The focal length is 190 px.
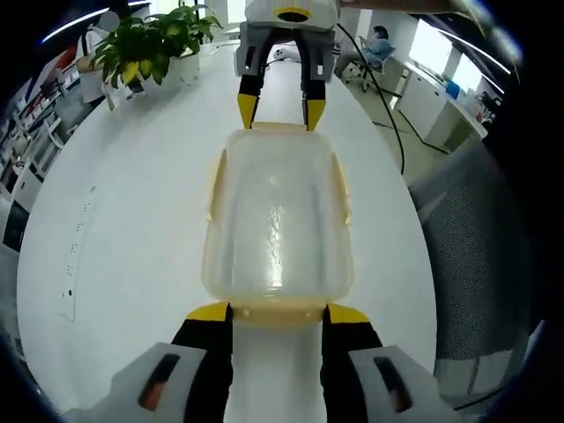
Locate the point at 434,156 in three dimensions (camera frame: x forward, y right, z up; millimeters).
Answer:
(1760, 2078, 833)

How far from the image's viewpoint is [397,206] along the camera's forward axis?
0.820ft

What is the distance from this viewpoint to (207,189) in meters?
0.24

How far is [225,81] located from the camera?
0.43 m

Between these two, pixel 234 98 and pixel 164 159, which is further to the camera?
pixel 234 98

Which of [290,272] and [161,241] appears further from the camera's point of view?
[161,241]

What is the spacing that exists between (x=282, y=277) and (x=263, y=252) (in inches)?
1.16

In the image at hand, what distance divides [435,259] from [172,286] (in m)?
0.39

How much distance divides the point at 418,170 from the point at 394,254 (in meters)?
1.99

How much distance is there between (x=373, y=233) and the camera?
0.740 feet

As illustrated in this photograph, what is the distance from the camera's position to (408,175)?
1.50 meters

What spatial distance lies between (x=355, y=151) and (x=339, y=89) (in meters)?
0.30

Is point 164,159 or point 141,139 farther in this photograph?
point 141,139

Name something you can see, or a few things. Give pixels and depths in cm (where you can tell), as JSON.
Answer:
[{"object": "potted green plant", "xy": [154, 45]}, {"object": "white round worktop", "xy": [133, 220], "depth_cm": 21.2}]

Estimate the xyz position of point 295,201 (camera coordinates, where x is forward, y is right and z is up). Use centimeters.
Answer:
(19.6, 1.7, 1.8)

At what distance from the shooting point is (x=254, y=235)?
0.18 metres

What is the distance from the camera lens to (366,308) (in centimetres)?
18.0

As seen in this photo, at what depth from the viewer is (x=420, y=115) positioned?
1.77 metres
